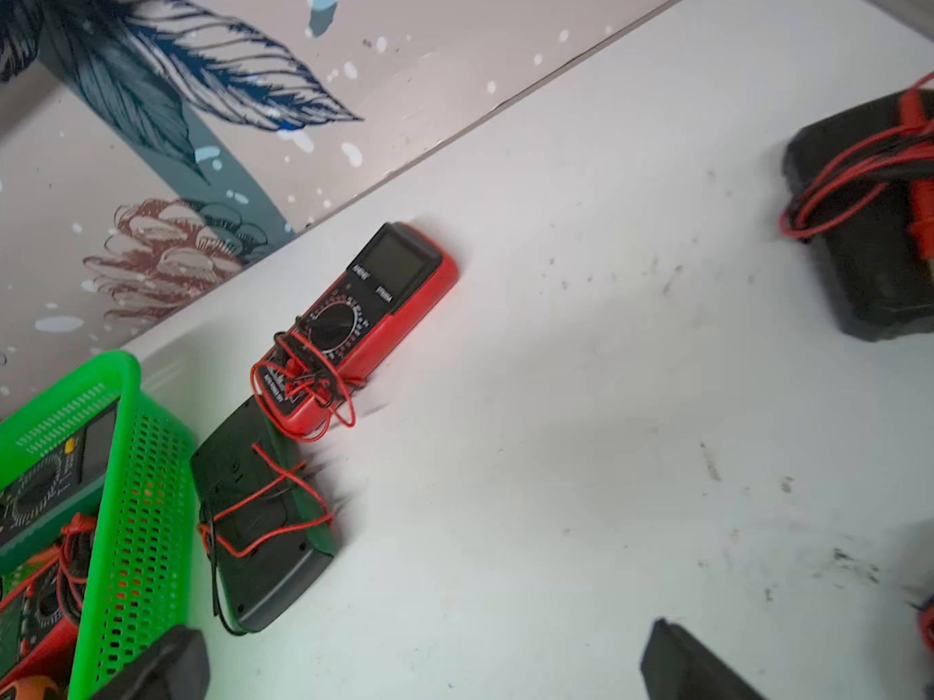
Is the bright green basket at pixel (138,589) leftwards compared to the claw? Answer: yes
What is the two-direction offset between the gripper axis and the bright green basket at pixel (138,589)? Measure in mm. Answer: 199 left; 174 down
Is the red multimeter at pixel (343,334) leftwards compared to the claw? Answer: yes
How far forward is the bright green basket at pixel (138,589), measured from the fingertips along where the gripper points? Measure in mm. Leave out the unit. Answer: 162
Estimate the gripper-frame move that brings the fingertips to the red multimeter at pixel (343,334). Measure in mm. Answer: 66 left; 45 down; 290 forward
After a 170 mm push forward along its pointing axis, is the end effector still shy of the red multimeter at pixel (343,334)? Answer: yes
